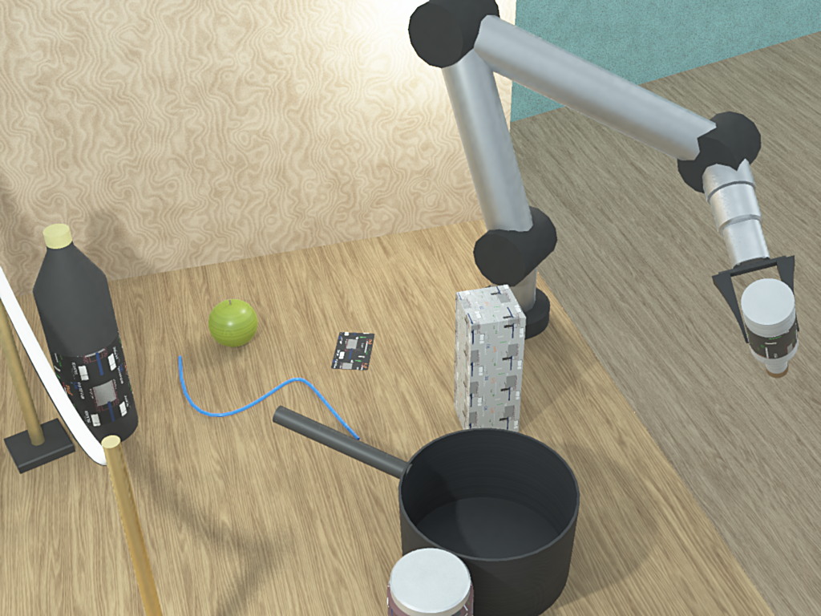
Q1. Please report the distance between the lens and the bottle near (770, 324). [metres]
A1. 1.23 metres.

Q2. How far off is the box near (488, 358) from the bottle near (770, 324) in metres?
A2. 0.34 metres.

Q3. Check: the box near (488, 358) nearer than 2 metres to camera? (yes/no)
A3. Yes.

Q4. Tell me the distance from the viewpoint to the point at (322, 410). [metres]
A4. 1.43 metres.

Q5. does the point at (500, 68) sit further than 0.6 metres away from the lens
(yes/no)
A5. Yes.

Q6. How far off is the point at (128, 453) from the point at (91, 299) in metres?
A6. 0.23 metres.

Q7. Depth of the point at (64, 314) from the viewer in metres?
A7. 1.24 metres.

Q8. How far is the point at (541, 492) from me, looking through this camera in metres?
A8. 1.24 metres.

